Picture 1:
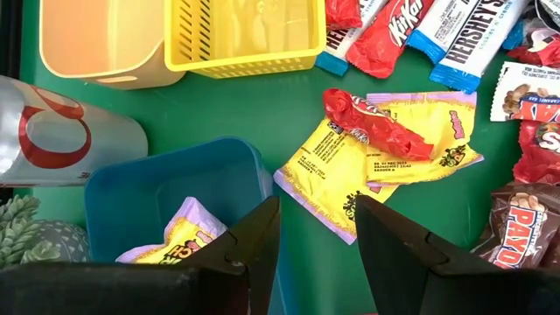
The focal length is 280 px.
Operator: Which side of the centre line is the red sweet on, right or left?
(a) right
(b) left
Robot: a
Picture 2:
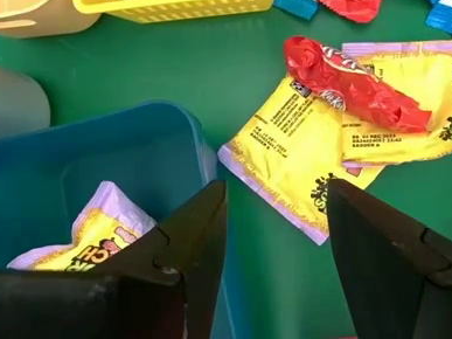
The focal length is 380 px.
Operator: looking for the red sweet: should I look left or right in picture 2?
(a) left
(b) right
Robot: b
